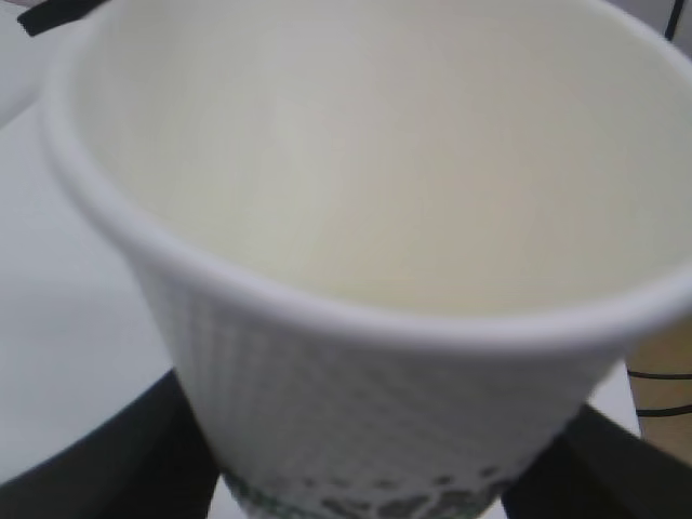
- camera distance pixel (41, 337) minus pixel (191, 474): 10.2 in.
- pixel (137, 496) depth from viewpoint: 2.8 in.
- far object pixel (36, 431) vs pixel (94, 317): Pixel (94, 317).
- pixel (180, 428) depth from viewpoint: 3.3 in.
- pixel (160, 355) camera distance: 13.3 in.
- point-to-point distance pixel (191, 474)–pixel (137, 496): 0.7 in.
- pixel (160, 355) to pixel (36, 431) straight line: 3.0 in.
